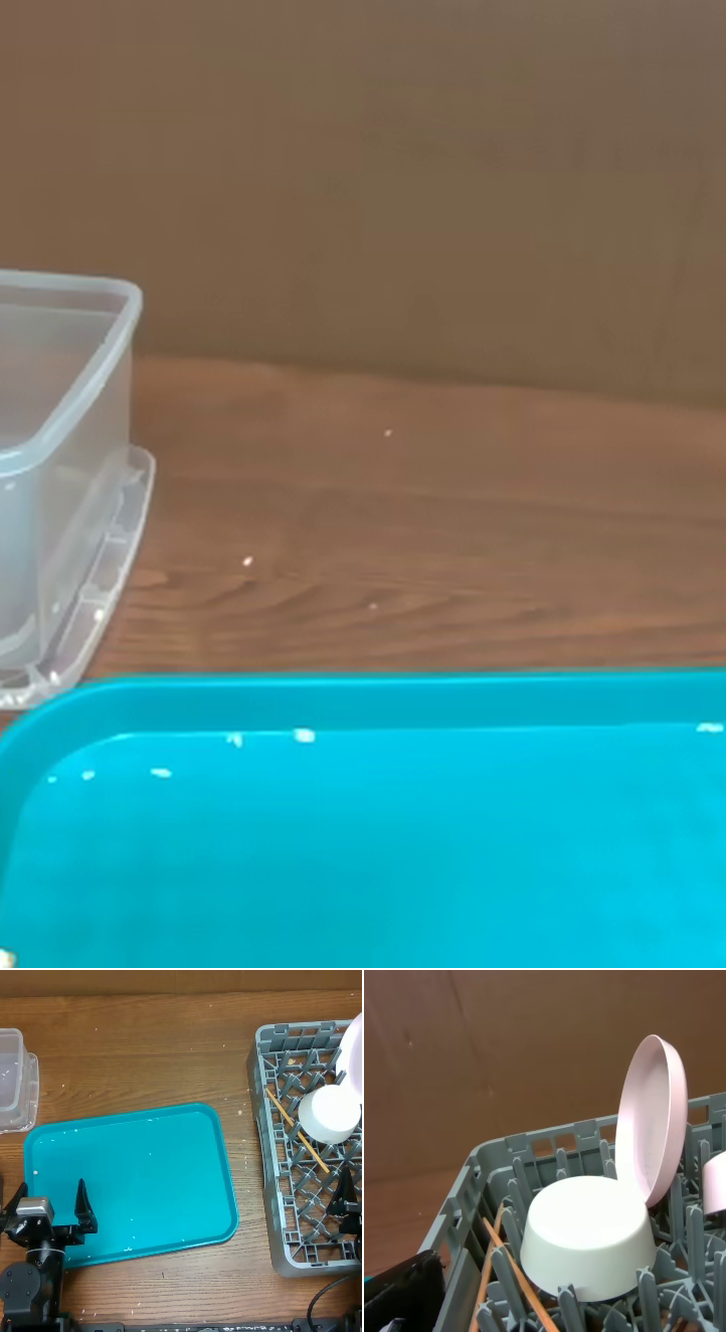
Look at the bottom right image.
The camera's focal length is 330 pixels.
**How far apart, point to point, are the spot at pixel 398,1232 and the plate near 653,1116?
(A) 395 millimeters (B) 245 millimeters**
(A) 395 millimeters

**Is the spot at pixel 588,1029 nearer the camera than the plate near 653,1116, or is it the reverse?
(A) the plate near 653,1116 (B) the spot at pixel 588,1029**
(A) the plate near 653,1116

**Q: distance between the spot at pixel 466,1252 and the spot at pixel 421,1266?
(A) 491 millimeters (B) 249 millimeters**
(B) 249 millimeters

**Which of the spot at pixel 651,1080 and the spot at pixel 398,1232 is at the greater distance from the camera?
(A) the spot at pixel 651,1080 (B) the spot at pixel 398,1232**
(B) the spot at pixel 398,1232

**In terms of distance to the camera, which is greater: the spot at pixel 421,1266 or the spot at pixel 390,1160?
(A) the spot at pixel 390,1160 (B) the spot at pixel 421,1266**
(A) the spot at pixel 390,1160

